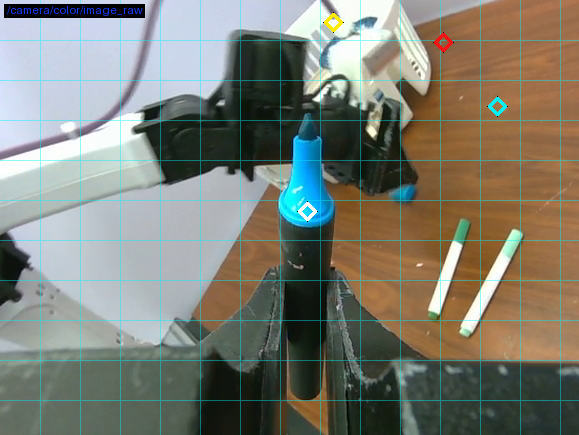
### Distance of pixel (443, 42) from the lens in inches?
27.7 inches.

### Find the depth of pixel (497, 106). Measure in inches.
21.1 inches.

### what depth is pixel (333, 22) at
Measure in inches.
30.5 inches.

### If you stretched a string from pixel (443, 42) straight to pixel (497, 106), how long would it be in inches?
9.0 inches.

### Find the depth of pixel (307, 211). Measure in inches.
4.4 inches.

